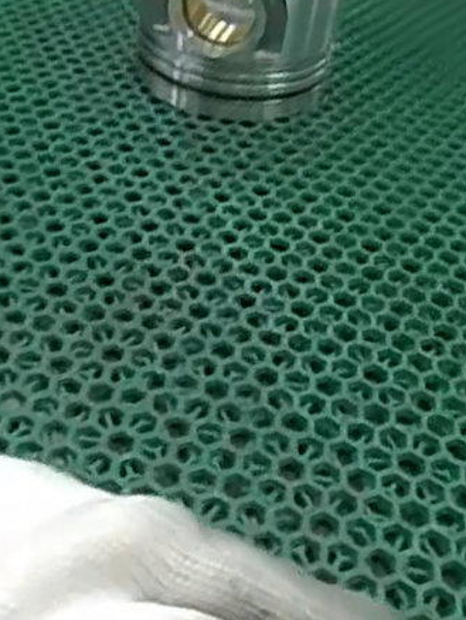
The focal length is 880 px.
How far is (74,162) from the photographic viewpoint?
1.423ft

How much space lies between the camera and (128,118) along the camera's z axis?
0.474 metres

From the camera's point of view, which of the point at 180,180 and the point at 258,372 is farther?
the point at 180,180

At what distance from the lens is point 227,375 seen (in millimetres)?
340

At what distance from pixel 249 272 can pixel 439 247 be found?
0.095 metres

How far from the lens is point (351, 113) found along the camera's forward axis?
1.647ft

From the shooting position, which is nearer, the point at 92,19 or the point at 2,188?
the point at 2,188

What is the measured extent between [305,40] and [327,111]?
49 mm

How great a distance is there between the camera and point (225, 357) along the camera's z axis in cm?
34.5

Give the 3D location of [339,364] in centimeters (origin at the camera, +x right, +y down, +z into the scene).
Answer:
(4.2, 2.1, 35.0)

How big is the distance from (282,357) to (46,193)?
0.472 feet

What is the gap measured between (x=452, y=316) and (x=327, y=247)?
0.064m

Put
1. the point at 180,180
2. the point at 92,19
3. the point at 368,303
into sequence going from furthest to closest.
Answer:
the point at 92,19 > the point at 180,180 > the point at 368,303

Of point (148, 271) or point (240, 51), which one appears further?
point (240, 51)

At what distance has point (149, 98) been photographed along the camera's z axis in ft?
1.600

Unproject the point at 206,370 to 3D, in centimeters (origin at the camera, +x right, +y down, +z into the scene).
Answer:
(-1.1, 2.3, 34.0)

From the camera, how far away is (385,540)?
0.968ft

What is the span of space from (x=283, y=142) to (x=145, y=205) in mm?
99

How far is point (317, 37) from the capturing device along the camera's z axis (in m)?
0.465

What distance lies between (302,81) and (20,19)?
19.2 cm

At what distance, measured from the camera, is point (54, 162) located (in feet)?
1.408

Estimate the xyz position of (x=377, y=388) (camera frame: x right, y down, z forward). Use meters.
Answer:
(0.055, 0.030, 0.343)

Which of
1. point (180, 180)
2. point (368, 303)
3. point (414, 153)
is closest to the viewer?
point (368, 303)
